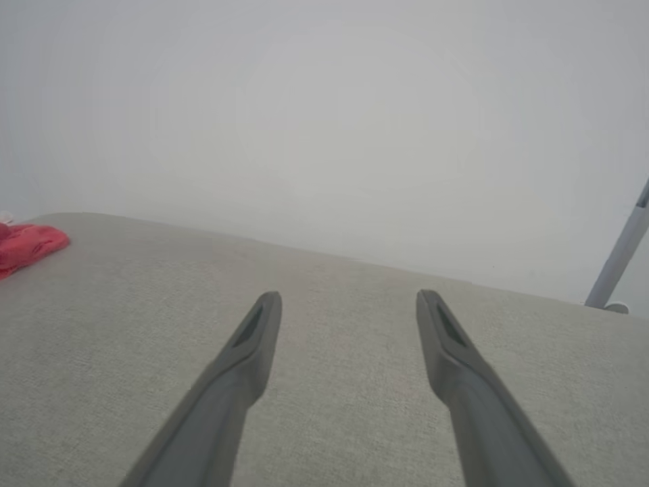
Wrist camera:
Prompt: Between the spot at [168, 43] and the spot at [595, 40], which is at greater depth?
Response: spot at [168, 43]

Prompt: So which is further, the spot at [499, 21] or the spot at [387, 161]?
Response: spot at [387, 161]

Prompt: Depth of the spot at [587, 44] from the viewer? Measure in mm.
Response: 408

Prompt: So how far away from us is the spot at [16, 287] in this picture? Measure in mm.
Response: 386

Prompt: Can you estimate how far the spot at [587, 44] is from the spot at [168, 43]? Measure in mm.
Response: 642

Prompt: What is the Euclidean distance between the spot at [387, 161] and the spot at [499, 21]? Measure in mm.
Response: 244

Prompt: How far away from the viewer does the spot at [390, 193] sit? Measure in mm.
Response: 583

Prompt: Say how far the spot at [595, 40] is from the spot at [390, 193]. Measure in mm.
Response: 346

